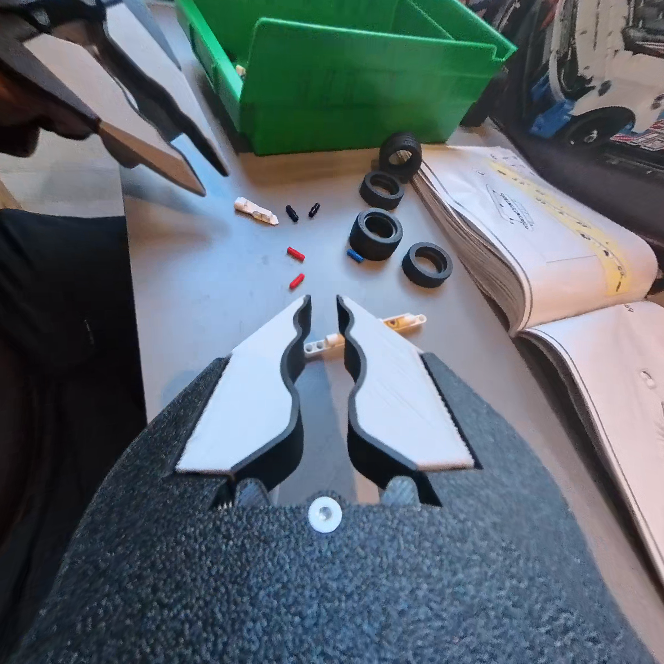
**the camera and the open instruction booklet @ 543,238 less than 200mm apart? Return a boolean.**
false

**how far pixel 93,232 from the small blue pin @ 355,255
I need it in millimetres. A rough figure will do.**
303mm

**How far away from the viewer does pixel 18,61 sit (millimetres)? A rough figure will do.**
142mm

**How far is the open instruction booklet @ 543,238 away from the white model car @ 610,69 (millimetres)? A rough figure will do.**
240mm

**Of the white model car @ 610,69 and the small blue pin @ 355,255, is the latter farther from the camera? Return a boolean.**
false

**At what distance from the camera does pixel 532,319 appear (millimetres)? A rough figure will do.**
245mm

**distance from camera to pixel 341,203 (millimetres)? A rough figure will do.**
283mm

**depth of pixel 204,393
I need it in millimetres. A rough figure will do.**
81mm

